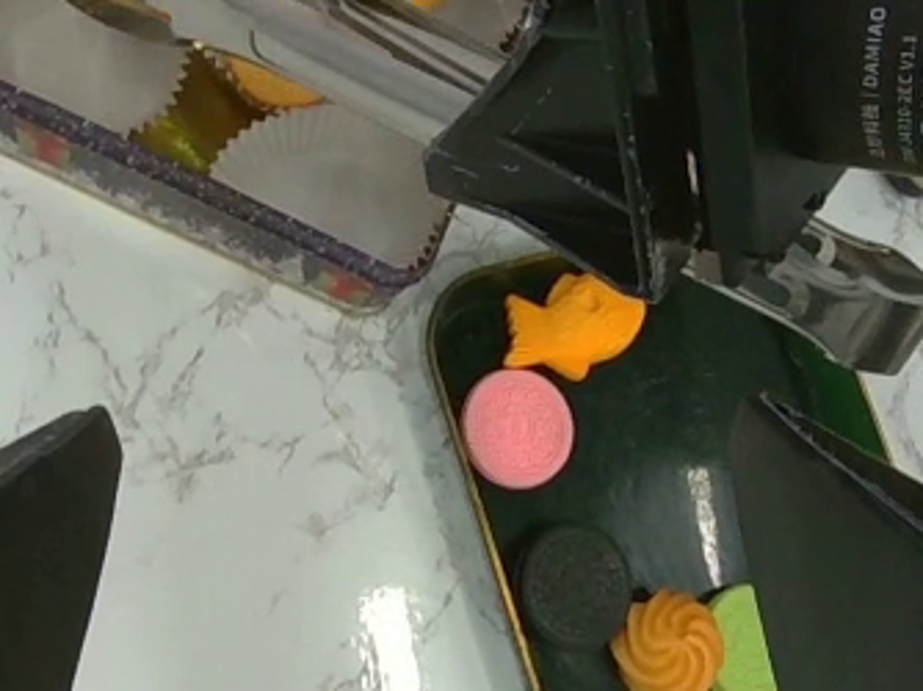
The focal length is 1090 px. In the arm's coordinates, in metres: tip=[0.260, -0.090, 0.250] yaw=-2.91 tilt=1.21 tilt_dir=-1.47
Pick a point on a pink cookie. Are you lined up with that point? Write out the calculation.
Pink cookie: at (515, 415)
Going straight down, the gripper lands at: (201, 560)
Error right in the image ≈ 0.111 m
Error up in the image ≈ 0.054 m
Image right, in the arm's axes = (cos(yaw), sin(yaw)) = (cos(-2.91), sin(-2.91)) = (-0.973, -0.230)
Image up, in the arm's axes = (-sin(yaw), cos(yaw)) = (0.230, -0.973)
Move = error right × image right + error up × image up = 0.111 × (-0.973, -0.230) + 0.054 × (0.230, -0.973) = (-0.096, -0.078) m
New position = tip + move = (0.260, -0.090) + (-0.096, -0.078) = (0.164, -0.168) m
Length of the move = √((-0.096)² + (-0.078)²) = 0.124 m
Lined up (within 0.02 m)? 0.124 ≥ 0.02, so no
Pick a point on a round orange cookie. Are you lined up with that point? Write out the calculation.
Round orange cookie: at (670, 653)
Going straight down, the gripper lands at: (201, 560)
Error right in the image ≈ 0.167 m
Error up in the image ≈ -0.031 m
Image right, in the arm's axes = (cos(yaw), sin(yaw)) = (cos(-2.91), sin(-2.91)) = (-0.973, -0.230)
Image up, in the arm's axes = (-sin(yaw), cos(yaw)) = (0.230, -0.973)
Move = error right × image right + error up × image up = 0.167 × (-0.973, -0.230) + (-0.031) × (0.230, -0.973) = (-0.170, -0.008) m
New position = tip + move = (0.260, -0.090) + (-0.170, -0.008) = (0.090, -0.098) m
Length of the move = √((-0.170)² + (-0.008)²) = 0.170 m
Lined up (within 0.02 m)? 0.170 ≥ 0.02, so no
